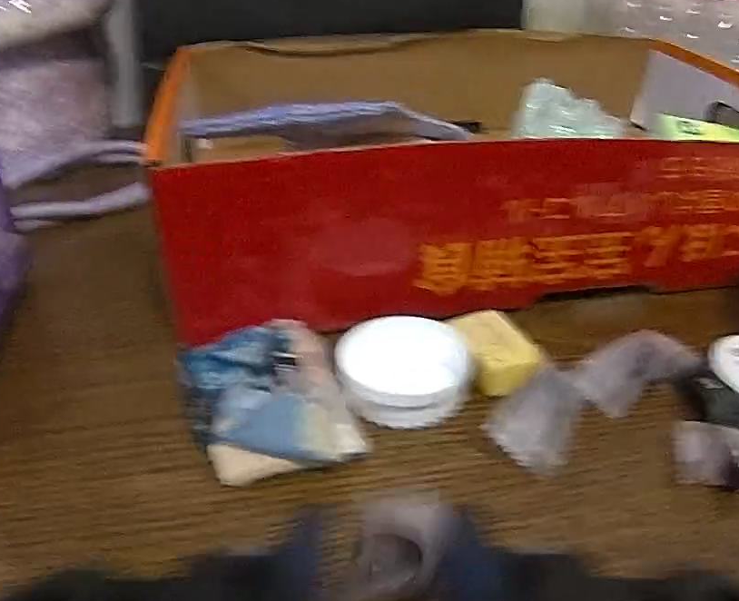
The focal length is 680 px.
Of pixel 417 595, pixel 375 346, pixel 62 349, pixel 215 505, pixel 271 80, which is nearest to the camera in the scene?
pixel 417 595

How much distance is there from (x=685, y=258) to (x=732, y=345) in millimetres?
50

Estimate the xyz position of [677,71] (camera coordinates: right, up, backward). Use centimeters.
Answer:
(21.0, 16.2, -41.6)

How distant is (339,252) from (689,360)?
0.129m

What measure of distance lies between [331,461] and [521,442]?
0.054 meters

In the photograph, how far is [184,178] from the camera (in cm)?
20.2

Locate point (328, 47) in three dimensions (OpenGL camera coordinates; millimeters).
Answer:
(-26, 159, -405)

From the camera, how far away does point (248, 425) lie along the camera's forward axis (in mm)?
184

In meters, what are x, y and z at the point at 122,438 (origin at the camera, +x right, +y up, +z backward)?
(-0.079, -0.043, -0.203)

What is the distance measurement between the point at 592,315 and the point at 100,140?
0.361 meters

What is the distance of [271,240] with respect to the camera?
0.719 ft

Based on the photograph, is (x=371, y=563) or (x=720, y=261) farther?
(x=720, y=261)

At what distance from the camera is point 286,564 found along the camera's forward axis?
0.100 meters

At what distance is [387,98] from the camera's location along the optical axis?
42.9 cm

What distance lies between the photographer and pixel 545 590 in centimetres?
8.7

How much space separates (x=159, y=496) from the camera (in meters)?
0.182

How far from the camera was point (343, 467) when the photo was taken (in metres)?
0.191

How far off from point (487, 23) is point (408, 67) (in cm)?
6.3

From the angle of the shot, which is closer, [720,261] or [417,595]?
[417,595]

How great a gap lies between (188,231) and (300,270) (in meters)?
0.040

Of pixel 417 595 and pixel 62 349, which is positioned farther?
pixel 62 349

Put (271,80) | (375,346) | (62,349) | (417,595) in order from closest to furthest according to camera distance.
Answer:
(417,595)
(375,346)
(62,349)
(271,80)

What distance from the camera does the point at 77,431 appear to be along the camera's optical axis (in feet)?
0.674
